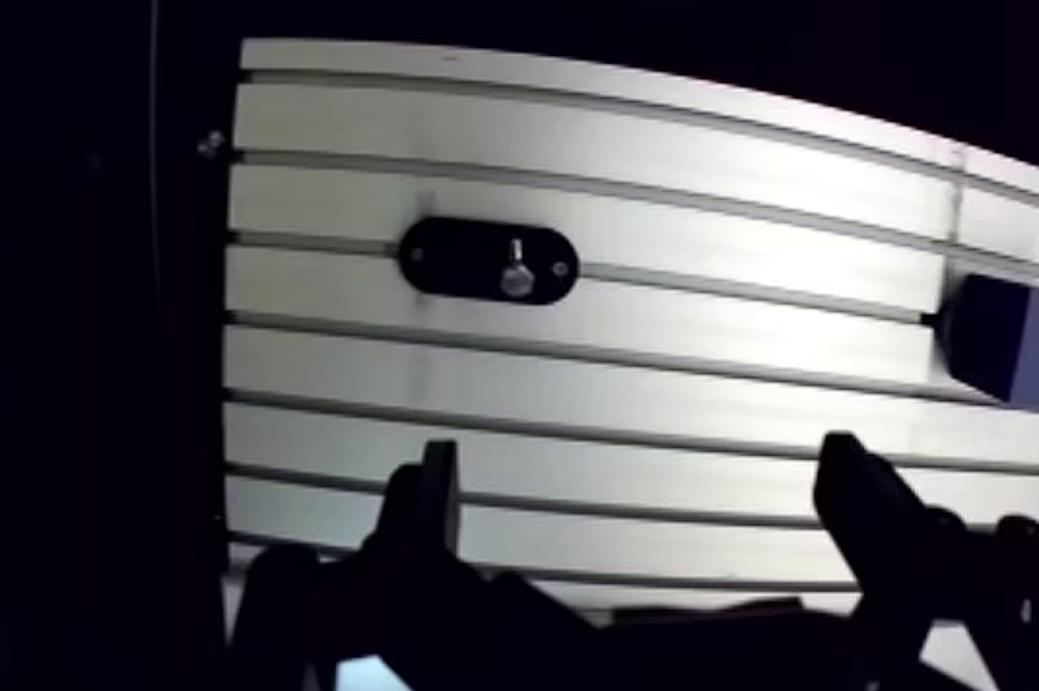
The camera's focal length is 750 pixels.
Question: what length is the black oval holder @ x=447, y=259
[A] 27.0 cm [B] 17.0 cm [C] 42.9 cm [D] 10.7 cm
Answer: [D] 10.7 cm

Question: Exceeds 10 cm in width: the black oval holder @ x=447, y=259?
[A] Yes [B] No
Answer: [B] No

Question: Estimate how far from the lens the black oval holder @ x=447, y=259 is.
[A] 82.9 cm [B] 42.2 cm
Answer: [B] 42.2 cm

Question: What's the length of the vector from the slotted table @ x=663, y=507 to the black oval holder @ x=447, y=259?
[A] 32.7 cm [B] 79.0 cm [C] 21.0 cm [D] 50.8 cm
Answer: [C] 21.0 cm

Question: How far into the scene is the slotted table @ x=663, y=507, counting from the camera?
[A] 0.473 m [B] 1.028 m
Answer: [A] 0.473 m

